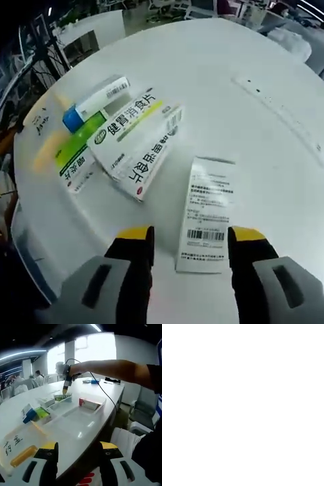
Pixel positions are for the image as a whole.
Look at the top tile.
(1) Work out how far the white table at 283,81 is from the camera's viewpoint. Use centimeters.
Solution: 26.1 cm
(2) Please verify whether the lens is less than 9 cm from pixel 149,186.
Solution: No
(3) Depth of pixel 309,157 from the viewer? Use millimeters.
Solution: 182 mm
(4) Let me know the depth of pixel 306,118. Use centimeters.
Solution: 21.4 cm
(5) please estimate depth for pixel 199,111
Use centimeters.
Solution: 23.1 cm
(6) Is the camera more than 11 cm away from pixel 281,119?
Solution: Yes
